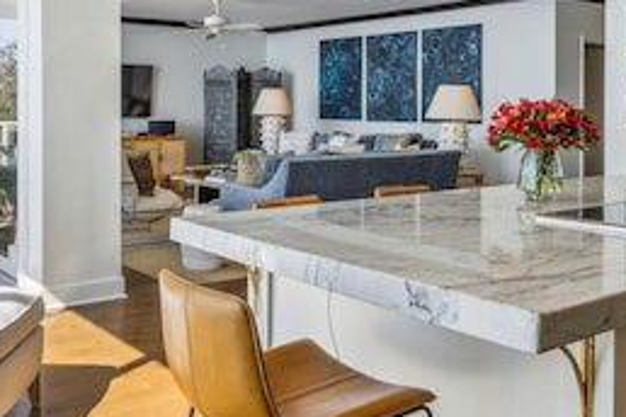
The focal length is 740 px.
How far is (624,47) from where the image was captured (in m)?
5.17

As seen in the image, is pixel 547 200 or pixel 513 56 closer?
pixel 547 200

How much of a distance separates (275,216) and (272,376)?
571 mm

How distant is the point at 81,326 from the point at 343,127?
619 cm

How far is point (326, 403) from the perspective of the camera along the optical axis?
157cm

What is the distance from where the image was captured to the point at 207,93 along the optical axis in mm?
10323

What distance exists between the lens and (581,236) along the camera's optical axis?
6.33ft

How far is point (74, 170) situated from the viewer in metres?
4.33

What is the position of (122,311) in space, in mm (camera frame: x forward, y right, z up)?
(4295, -1114, -586)

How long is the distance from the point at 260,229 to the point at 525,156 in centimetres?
113

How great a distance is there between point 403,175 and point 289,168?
1.12 metres

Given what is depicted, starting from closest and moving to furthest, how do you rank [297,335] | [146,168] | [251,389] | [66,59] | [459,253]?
[251,389]
[459,253]
[297,335]
[66,59]
[146,168]

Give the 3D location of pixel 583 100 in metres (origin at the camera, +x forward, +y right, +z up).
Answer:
(8.06, 2.85, 1.18)

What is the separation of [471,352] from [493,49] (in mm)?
6798

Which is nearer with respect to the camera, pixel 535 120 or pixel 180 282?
pixel 180 282

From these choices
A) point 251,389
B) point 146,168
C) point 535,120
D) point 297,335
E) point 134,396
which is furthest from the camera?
point 146,168

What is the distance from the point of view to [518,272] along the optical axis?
149 cm

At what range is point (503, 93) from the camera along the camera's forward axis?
7.96m

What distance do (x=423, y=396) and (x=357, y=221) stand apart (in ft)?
2.02

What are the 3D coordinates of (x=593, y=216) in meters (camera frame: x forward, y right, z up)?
(2.18, 0.78, -0.01)

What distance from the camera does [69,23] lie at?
4202 mm

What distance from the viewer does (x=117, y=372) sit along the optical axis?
11.1 ft

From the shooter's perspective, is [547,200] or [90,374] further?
[90,374]
